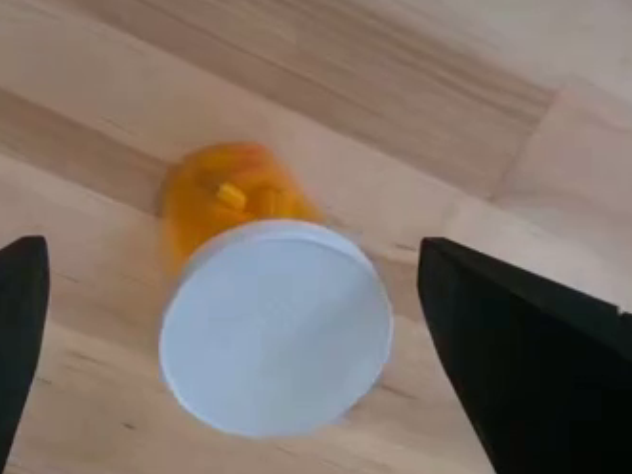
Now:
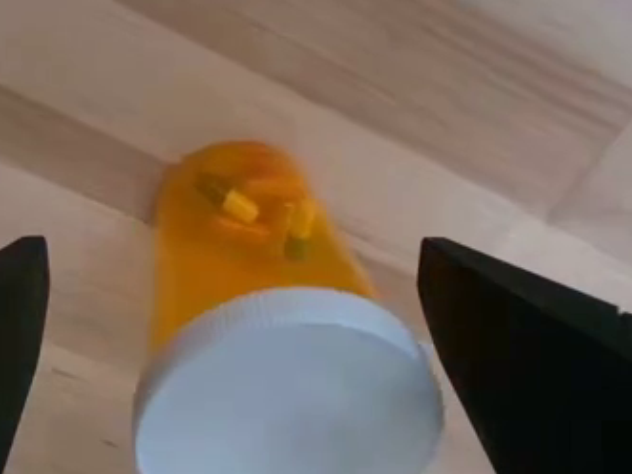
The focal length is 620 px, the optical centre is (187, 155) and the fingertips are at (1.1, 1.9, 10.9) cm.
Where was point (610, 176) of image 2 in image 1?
[534, 162]
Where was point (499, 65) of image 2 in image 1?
[435, 73]
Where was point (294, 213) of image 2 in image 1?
[277, 200]
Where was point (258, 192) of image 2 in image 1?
[247, 183]
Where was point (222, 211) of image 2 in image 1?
[216, 199]
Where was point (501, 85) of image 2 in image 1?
[438, 89]
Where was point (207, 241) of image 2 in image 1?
[205, 227]
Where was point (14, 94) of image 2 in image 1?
[43, 110]
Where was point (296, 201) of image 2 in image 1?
[279, 190]
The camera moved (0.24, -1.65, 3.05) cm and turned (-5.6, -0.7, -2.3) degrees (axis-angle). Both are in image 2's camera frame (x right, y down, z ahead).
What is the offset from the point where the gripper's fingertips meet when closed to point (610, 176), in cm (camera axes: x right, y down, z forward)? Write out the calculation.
Same point in image 1: (534, 162)
Lens distortion: small
With the camera's turn undone = (534, 162) rotated by (5.6, 0.7, 2.3) degrees = (546, 115)
Shift in x = 546 - 610 = -64 px
Pixels from centre = 546 - 187 = 359 px
Depth = (focal length · move right - pixels from centre · move ahead) / shift = (620 · 0.24 - 359 · 3.05) / (-64) = (148.8 - 1094.95) / (-64) = -946.15 / (-64) = 14.8 cm
Right of the camera = (x - centre x) · depth / focal length = (610 - 187) · 14.8 / 620 = 10.1 cm
Down from the camera = (y - centre y) · depth / focal length = (176 - 155) · 14.8 / 620 = 0.5 cm
From the fingertips = (right, down, depth) - fingertips = (10.1, 0.5, 14.8) - (1.1, 1.9, 10.9) = (9.0, -1.4, 3.9) cm
Would the fingertips close on that exact spot? no
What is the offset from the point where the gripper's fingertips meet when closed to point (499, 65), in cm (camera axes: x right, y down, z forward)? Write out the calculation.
Same point in image 1: (435, 73)
Lens distortion: small
With the camera's turn undone = (435, 73) rotated by (5.6, 0.7, 2.3) degrees = (453, 20)
Shift in x = 453 - 499 = -46 px
Pixels from centre = 453 - 187 = 266 px
Depth = (focal length · move right - pixels from centre · move ahead) / shift = (620 · 0.24 - 266 · 3.05) / (-46) = (148.8 - 811.3) / (-46) = -662.5 / (-46) = 14.4 cm
Right of the camera = (x - centre x) · depth / focal length = (499 - 187) · 14.4 / 620 = 7.2 cm
Down from the camera = (y - centre y) · depth / focal length = (65 - 155) · 14.4 / 620 = -2.1 cm
From the fingertips = (right, down, depth) - fingertips = (7.2, -2.1, 14.4) - (1.1, 1.9, 10.9) = (6.1, -4.0, 3.5) cm
Would the fingertips close on that exact spot? no
